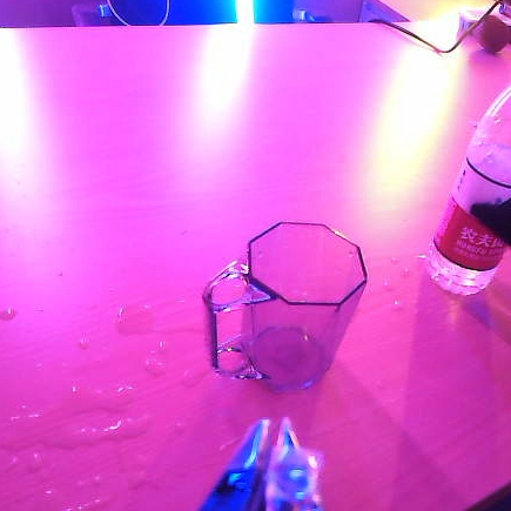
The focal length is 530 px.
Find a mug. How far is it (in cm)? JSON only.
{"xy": [281, 304], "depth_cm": 32.1}
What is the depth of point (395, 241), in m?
0.548
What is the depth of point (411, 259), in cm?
53.2
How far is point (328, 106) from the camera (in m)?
0.759
